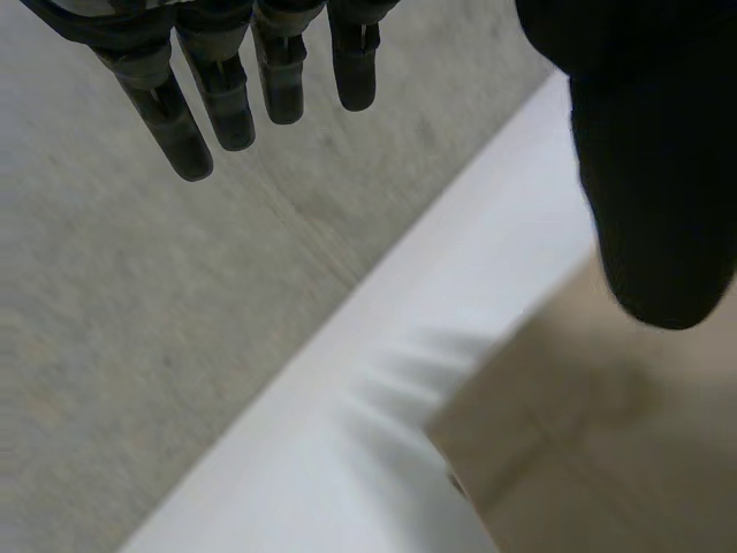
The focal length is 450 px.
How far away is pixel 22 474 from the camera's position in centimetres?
43.0

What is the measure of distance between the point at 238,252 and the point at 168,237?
0.245 feet

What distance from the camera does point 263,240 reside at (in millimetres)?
521

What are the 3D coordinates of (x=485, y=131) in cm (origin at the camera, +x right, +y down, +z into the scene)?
(16.4, -21.0, 63.9)

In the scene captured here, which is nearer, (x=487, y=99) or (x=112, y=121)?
(x=112, y=121)

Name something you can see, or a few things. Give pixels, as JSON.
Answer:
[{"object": "shorts", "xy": [599, 451]}]

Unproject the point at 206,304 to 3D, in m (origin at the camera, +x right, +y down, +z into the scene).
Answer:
(-0.179, 0.027, 0.496)

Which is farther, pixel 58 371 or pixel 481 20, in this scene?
pixel 481 20

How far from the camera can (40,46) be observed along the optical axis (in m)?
0.443

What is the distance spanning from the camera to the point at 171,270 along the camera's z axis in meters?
0.483

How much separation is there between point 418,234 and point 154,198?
29.9 centimetres

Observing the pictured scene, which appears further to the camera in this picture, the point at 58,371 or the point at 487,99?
the point at 487,99

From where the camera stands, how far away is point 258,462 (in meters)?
0.390

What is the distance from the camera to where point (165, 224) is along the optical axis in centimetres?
48.2

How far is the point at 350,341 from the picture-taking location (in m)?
0.451

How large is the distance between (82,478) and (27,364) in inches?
4.94

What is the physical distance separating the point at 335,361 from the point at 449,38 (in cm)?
47.4

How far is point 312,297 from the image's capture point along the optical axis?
54.0cm
